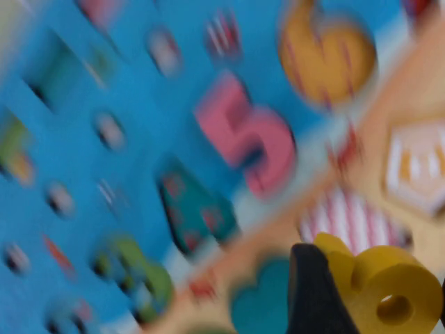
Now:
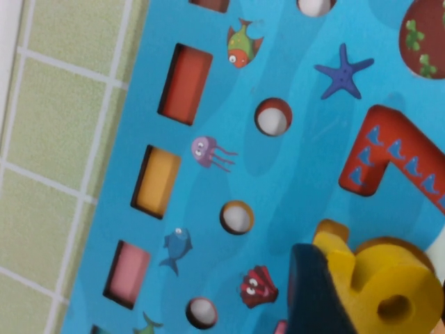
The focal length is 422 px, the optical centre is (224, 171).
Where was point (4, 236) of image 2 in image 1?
out of view
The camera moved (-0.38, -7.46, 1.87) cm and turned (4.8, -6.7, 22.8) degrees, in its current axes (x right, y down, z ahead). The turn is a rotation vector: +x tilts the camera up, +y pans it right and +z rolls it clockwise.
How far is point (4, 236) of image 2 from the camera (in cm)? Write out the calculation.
Match in image 1: out of view, so can't triangulate
Estimated depth ~ 20.2 cm
